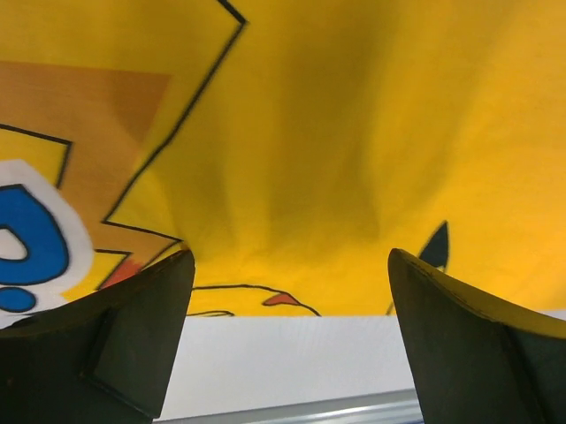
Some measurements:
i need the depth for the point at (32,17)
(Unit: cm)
8.3 centimeters

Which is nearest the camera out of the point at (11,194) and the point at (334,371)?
the point at (11,194)

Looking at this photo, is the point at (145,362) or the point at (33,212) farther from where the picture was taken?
the point at (33,212)

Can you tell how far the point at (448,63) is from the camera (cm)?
10.8 centimeters

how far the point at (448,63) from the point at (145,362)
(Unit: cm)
13.0 centimeters

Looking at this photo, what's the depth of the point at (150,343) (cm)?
10.5 centimeters

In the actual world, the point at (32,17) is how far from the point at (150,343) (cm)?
9.2 centimeters

